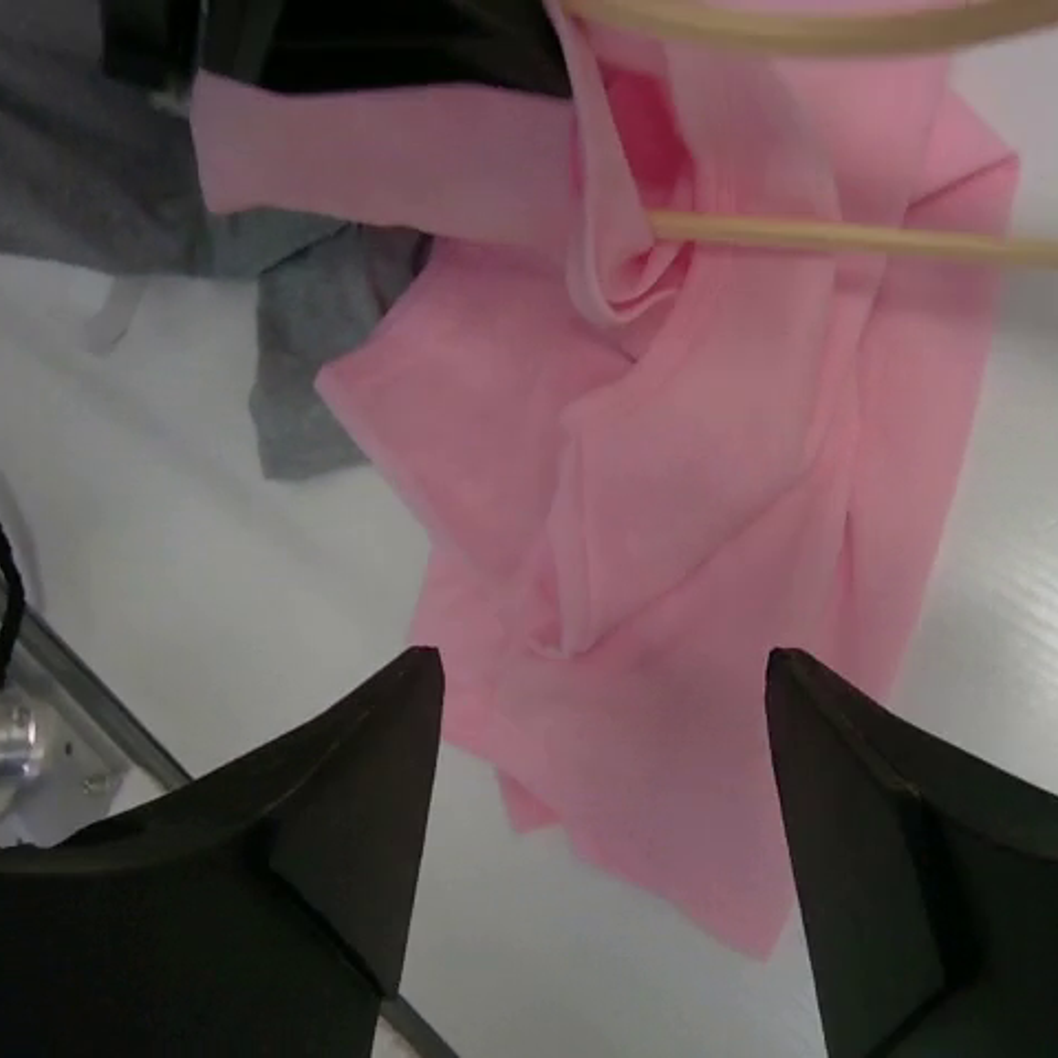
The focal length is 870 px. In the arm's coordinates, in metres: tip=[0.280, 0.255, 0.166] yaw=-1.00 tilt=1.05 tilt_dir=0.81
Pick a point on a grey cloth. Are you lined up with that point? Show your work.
Grey cloth: pixel (34, 155)
Spot straight below the gripper: (794, 668)
Offset right in the picture ≈ -0.275 m
Offset up in the picture ≈ 0.204 m
Picture right, in the arm's axes = (cos(yaw), sin(yaw)) = (cos(-1.00), sin(-1.00)) = (0.540, -0.841)
Picture up, in the arm's axes = (-sin(yaw), cos(yaw)) = (0.841, 0.540)
Move = offset right × picture right + offset up × picture up = -0.275 × (0.540, -0.841) + 0.204 × (0.841, 0.540) = (0.023, 0.341) m
Goal = tip + move = (0.280, 0.255) + (0.023, 0.341) = (0.303, 0.596) m
Length of the move = √(0.023² + 0.341²) = 0.342 m
Lined up (within 0.02 m)? 0.342 ≥ 0.02, so no
